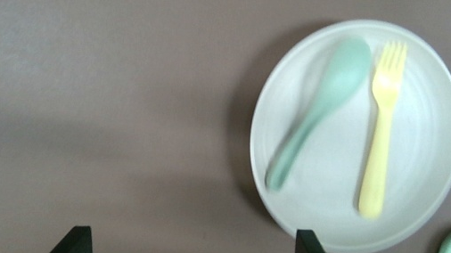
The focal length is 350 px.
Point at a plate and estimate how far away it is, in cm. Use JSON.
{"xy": [316, 199], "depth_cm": 31.8}
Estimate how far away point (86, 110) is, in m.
0.28
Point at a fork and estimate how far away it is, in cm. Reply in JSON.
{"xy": [388, 77], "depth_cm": 31.4}
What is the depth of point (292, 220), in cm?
30.8
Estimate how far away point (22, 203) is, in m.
0.28
